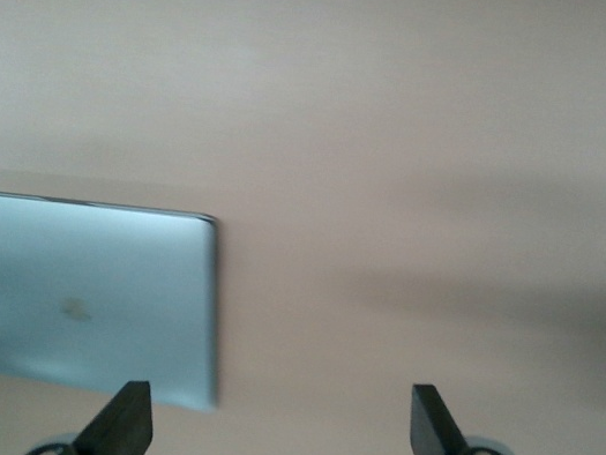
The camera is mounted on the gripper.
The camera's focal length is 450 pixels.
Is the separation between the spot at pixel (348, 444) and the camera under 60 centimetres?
yes
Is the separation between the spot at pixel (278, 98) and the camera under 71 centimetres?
yes
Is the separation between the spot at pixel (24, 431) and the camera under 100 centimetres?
yes
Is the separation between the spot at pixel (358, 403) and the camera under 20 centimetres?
no
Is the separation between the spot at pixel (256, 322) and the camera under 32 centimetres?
no
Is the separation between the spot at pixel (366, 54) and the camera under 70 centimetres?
yes
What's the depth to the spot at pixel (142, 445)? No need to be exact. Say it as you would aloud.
fourteen centimetres
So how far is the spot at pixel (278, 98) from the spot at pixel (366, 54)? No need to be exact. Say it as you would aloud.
eight centimetres
